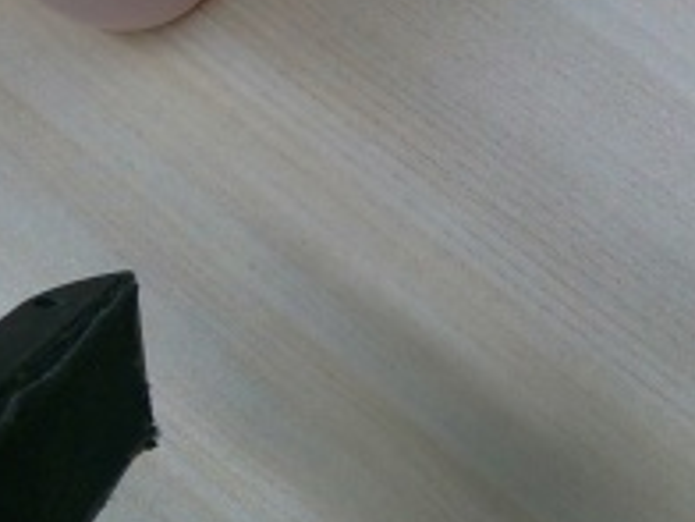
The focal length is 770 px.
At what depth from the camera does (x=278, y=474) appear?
0.142 m

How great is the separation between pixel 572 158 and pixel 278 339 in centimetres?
6.5

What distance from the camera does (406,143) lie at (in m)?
0.149

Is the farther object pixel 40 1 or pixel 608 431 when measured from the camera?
pixel 40 1

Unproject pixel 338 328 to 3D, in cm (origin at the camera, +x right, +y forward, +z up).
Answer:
(-0.1, 14.5, -1.3)

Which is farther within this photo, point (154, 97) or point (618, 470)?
point (154, 97)

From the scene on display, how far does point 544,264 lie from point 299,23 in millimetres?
69

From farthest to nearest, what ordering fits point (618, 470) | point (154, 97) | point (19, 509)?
point (154, 97), point (618, 470), point (19, 509)

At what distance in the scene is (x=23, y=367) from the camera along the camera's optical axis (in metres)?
0.073

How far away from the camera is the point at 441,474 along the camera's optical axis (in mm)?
138

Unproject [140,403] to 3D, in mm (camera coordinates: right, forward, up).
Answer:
(-24, 93, -17)

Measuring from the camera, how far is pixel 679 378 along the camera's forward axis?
0.442 ft

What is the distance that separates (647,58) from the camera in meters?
0.145

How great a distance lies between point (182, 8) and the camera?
0.156 meters

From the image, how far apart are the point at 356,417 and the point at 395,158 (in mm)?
49

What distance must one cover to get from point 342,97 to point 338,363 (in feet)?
0.170

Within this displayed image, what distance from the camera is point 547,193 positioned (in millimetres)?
144

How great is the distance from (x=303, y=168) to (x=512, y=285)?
4.6 cm

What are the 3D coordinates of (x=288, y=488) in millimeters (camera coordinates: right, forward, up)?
(-10, 141, -41)

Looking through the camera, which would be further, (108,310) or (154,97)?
(154,97)

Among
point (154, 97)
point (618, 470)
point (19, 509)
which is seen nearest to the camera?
point (19, 509)

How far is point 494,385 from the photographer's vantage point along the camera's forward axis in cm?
13.9
